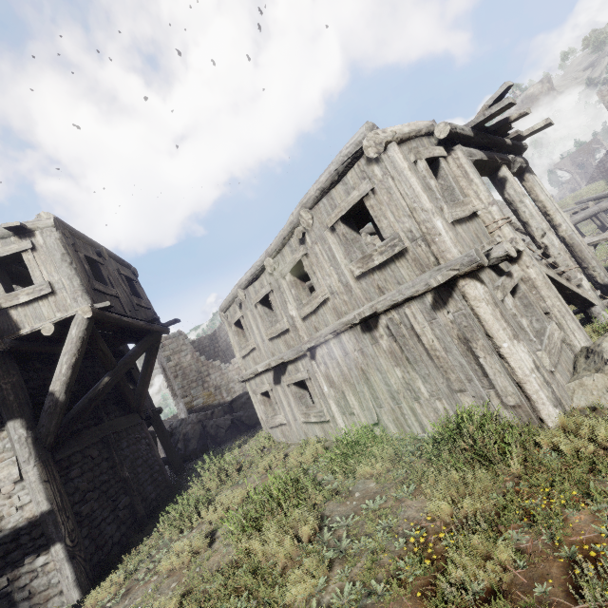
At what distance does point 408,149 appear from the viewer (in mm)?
5637

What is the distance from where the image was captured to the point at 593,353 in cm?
500

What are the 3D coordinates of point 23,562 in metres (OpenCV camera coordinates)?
(-5.88, 5.43, 6.37)

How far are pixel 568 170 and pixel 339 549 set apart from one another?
97.8m

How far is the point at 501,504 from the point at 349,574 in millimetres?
1922

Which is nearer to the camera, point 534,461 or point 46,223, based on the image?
point 534,461

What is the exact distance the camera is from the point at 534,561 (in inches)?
107

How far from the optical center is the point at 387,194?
5363mm

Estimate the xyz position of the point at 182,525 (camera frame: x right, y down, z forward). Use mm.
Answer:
(-2769, 5071, 6949)

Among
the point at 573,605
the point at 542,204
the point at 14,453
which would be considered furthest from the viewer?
the point at 542,204

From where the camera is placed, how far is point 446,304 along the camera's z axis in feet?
16.6

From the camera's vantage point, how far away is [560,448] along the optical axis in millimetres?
3658

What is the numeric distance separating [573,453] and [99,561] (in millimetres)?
9528

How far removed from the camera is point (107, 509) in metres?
8.00

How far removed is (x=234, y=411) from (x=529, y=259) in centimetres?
1750

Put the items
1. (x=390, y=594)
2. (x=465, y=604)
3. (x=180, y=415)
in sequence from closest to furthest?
1. (x=465, y=604)
2. (x=390, y=594)
3. (x=180, y=415)

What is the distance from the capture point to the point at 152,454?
11297 mm

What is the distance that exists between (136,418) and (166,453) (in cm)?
332

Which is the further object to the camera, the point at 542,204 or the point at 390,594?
the point at 542,204

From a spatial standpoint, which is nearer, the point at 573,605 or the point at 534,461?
the point at 573,605

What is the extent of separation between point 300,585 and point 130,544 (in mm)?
6591

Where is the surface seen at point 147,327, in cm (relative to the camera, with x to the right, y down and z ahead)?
(-544, 81, 1058)

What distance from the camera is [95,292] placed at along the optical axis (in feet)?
27.6
